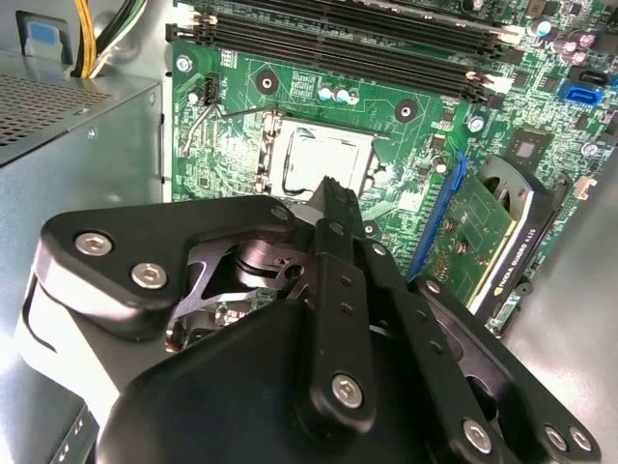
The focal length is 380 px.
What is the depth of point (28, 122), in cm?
13.4
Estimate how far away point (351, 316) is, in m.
0.082
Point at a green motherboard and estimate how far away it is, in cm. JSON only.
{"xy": [363, 121], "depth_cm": 20.9}
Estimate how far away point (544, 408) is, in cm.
8.8
